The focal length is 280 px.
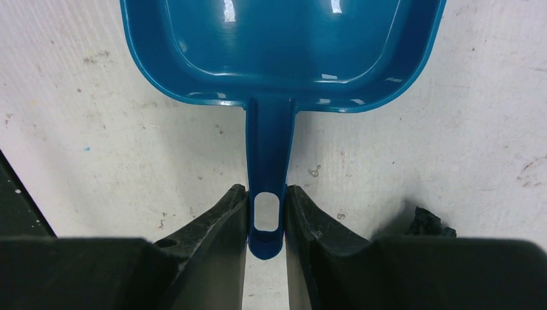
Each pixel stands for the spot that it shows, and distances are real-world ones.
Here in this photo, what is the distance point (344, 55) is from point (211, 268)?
10.9cm

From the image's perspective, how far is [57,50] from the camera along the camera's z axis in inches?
5.20

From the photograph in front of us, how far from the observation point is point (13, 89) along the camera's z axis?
0.14m

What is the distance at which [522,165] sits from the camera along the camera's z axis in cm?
15.3

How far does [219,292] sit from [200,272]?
16mm

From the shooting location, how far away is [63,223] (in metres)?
0.19

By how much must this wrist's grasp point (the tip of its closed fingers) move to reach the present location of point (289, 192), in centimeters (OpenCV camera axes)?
(1.1, -0.2, -2.9)

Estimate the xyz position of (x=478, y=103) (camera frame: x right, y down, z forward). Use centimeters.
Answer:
(10.3, -2.5, 13.8)

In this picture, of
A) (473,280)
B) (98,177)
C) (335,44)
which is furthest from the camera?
(98,177)

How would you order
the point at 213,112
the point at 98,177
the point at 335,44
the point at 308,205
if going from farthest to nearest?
the point at 98,177
the point at 213,112
the point at 335,44
the point at 308,205

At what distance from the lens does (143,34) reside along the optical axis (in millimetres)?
112

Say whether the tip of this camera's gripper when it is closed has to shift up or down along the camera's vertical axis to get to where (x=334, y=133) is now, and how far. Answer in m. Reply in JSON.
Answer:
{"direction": "up", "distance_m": 0.029}

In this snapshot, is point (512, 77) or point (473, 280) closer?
point (473, 280)

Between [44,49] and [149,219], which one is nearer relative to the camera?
[44,49]

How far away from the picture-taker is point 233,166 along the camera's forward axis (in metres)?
0.16

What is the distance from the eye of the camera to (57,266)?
0.03 meters

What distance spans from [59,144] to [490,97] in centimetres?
23.0

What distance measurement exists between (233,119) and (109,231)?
4.77 inches

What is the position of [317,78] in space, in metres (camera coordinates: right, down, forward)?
(0.021, -0.035, 0.131)

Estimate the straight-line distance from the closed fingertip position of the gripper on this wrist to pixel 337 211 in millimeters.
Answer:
53

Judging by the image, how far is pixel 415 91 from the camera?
136 millimetres

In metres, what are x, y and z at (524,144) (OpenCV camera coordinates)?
(0.135, -0.005, 0.148)

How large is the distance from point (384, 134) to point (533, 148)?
0.266 ft

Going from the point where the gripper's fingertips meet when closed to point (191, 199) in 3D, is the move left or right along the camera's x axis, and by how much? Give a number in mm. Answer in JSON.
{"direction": "left", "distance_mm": 46}

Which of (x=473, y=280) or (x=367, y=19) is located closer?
(x=473, y=280)

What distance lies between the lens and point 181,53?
12.8 centimetres

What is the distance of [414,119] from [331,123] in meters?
0.04
